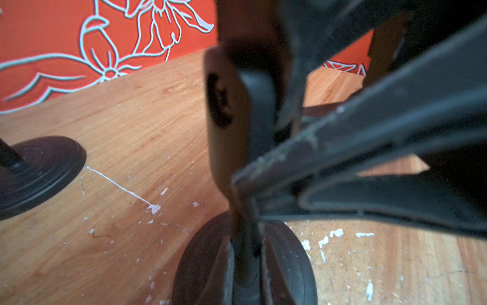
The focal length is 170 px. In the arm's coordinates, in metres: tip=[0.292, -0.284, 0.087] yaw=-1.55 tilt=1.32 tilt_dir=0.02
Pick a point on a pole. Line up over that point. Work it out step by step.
Pole: at (246, 264)
Going straight down, the gripper lands at: (246, 282)
Gap right in the image ~ 0.000 m
Gap up in the image ~ -0.013 m (measured in the arm's xy plane; from this camera angle, the point appears above the landing spot)
Image right, in the arm's axes = (cos(yaw), sin(yaw)) = (cos(-1.55), sin(-1.55)) = (0.021, -1.000)
Image up, in the arm's axes = (-sin(yaw), cos(yaw)) = (1.000, 0.021)
Move = gap right * image right + gap up * image up = 0.000 * (0.021, -1.000) + (-0.013) * (1.000, 0.021) = (-0.013, 0.000) m
New position = tip + move = (0.292, -0.284) + (-0.013, 0.000) = (0.279, -0.284) m
Distance to move = sqrt((-0.013)**2 + 0.000**2) = 0.013 m
Lined up to begin with (within 0.02 m)? 0.013 < 0.02, so yes
